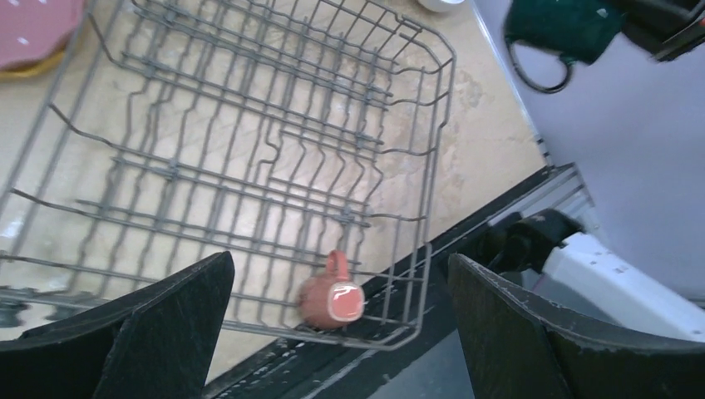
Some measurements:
What's the camera's distance to the spot at 111,280?
Options: 19.3 cm | 39.4 cm | 9.5 cm | 4.6 cm
Answer:
39.4 cm
Can you tell how far the spot at 71,286 is from the camera?
Options: 37.9 cm | 17.9 cm
Answer:
37.9 cm
the camera and the spot at 214,123 more than 20 cm apart?
Options: Yes | No
Answer:
Yes
